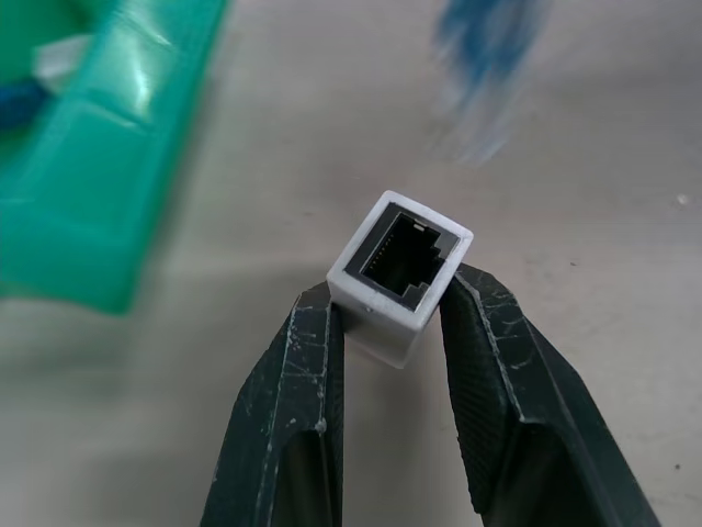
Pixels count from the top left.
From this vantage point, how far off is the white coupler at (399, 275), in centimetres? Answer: 8.7 centimetres
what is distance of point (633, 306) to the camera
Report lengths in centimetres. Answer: 10.4 centimetres
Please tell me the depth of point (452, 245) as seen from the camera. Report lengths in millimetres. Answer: 82 millimetres
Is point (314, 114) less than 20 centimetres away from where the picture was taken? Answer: yes
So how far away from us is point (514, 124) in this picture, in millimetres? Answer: 129 millimetres
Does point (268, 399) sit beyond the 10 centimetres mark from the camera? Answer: no
